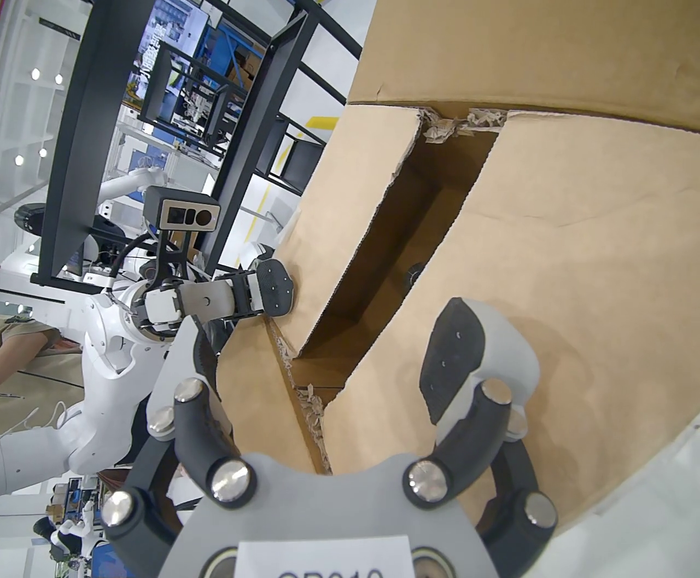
- farthest of point <141, 357> and point <419, 430>: Point <141, 357>.
- range to point <366, 108>: 22.0 centimetres.
- est. distance point <346, 314> to point <419, 430>: 26.0 centimetres.
- point <346, 314> z distance from camera: 38.7 centimetres.
- further back: point <401, 444> or point <279, 302>: Point <279, 302>.
